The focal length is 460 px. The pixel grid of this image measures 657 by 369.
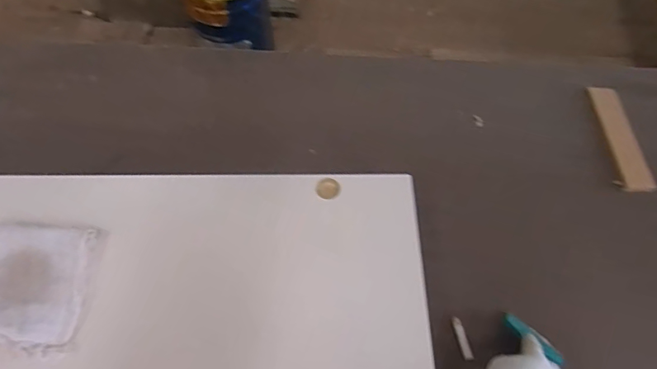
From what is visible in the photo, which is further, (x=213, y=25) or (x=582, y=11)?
(x=582, y=11)

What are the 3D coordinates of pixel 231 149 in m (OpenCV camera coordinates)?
(-0.214, -0.076, 1.022)

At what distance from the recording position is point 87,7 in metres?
1.900

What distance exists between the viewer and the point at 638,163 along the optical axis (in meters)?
0.838

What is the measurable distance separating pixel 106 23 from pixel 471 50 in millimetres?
1430

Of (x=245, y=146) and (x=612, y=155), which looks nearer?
(x=612, y=155)

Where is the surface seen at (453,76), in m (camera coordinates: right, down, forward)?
(0.273, -0.236, 1.018)

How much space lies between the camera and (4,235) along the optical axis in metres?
0.567

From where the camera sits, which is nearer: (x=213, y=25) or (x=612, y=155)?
(x=612, y=155)

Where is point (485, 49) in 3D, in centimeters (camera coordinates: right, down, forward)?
(58.8, -50.3, 174.2)

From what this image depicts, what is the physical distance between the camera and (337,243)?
0.634m

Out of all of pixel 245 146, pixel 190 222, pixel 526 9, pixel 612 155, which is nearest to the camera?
pixel 190 222

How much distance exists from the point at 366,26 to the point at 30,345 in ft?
5.405

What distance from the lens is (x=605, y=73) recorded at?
3.136 ft

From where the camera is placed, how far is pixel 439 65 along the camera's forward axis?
40.47 inches

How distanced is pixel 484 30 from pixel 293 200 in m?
1.432

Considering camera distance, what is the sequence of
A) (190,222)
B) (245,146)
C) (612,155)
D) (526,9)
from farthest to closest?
(526,9) → (245,146) → (612,155) → (190,222)

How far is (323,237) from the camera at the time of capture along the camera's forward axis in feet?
2.104

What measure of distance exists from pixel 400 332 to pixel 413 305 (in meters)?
0.036

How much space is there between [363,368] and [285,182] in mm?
269

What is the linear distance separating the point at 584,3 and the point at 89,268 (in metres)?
2.049

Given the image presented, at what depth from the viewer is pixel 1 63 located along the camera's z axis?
86.5 centimetres

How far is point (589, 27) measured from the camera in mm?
1781
